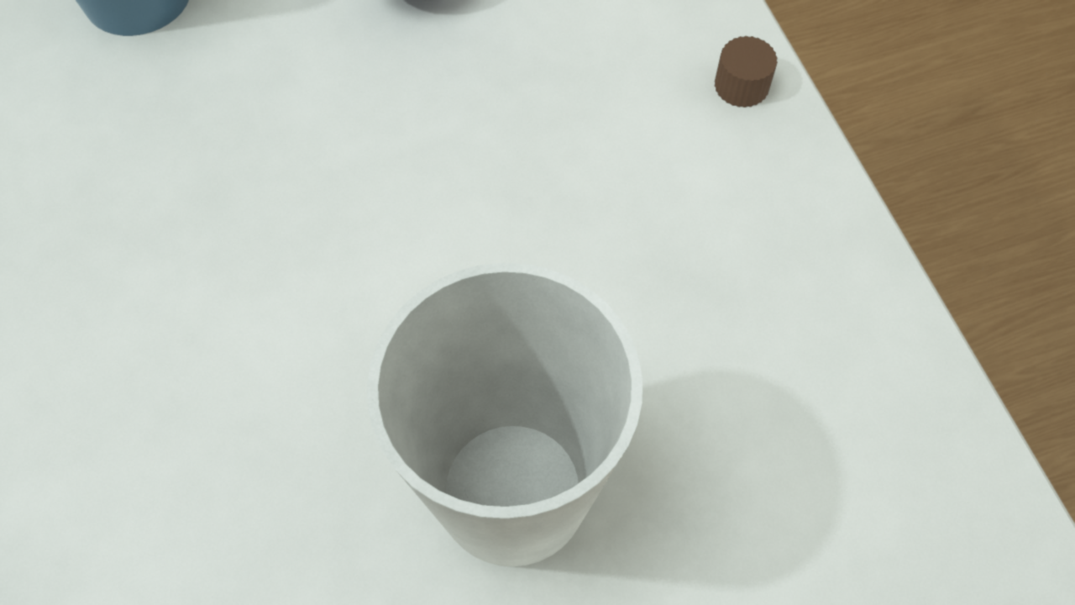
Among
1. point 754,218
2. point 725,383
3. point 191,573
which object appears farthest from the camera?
point 754,218

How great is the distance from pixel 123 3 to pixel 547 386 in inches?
10.04

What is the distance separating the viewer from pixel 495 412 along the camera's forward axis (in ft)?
1.252

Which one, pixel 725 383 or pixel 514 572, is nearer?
pixel 514 572

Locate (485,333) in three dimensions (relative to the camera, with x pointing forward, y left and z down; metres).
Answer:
(0.338, 0.016, 0.010)

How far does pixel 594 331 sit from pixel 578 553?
97 mm

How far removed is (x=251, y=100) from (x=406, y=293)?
11.7 cm

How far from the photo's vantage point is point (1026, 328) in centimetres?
116.3

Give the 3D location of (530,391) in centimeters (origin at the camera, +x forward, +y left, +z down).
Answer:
(36.8, 0.2, 3.0)

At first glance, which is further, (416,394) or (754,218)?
(754,218)

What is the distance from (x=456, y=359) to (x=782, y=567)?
0.442 feet

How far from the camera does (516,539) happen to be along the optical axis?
0.314m

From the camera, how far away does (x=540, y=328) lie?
0.334 metres

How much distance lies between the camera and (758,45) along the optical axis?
0.453m

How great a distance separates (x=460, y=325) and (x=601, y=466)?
70mm

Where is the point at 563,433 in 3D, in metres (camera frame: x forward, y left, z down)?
(0.380, -0.009, 0.046)

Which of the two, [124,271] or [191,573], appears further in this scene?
[124,271]

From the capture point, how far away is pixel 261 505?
38.2cm

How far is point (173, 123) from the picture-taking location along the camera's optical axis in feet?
1.502

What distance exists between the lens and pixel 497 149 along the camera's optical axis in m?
0.452

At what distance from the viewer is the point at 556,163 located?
448 millimetres

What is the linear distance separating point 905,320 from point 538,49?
0.193 m

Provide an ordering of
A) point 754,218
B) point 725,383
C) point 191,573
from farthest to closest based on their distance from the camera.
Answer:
point 754,218, point 725,383, point 191,573
